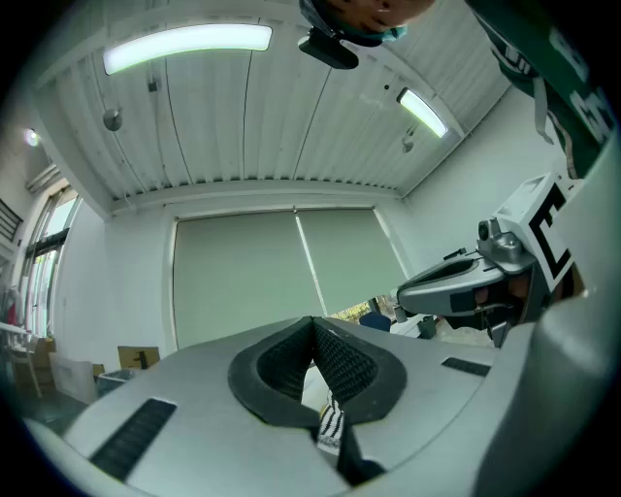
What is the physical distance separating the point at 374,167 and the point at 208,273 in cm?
320.6

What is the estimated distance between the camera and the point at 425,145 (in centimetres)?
212.5

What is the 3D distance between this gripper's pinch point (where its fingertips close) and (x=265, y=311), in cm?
173.5

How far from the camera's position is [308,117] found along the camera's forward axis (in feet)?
4.629

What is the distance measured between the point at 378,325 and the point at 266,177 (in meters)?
2.576

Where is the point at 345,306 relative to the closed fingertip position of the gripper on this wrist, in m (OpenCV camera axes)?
(0.480, 0.809, 1.800)

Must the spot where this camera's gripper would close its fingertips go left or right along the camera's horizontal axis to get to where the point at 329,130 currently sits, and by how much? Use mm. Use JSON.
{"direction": "right", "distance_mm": 238}

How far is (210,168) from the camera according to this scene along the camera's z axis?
5.182 ft

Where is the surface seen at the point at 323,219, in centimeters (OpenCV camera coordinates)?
(22.5, -42.2, 251.6)

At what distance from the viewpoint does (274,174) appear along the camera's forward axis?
6.777 ft

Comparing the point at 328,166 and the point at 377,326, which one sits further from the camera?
the point at 328,166

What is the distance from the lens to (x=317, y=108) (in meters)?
1.321

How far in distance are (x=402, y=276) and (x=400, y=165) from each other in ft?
7.468

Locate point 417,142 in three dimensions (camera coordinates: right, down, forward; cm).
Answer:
(200.0, -190.8, 204.4)

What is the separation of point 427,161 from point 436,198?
0.881 meters

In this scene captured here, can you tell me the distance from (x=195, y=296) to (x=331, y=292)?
1712 mm

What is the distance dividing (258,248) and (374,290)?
1.864 m

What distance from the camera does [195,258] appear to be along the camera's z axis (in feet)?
5.172

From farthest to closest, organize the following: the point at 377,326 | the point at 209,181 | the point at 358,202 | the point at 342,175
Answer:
the point at 358,202
the point at 342,175
the point at 209,181
the point at 377,326

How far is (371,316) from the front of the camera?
1.655 m

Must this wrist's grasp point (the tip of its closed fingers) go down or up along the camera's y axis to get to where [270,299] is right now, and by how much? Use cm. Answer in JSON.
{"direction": "down", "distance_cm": 61.4}

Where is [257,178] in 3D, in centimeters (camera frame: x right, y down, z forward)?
(-79.4, -99.1, 202.1)

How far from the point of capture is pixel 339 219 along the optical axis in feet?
8.649

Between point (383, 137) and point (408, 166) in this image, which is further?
point (408, 166)

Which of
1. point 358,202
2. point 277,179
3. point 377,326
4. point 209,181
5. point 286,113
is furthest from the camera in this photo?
point 358,202

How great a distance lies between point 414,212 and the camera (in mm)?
3272
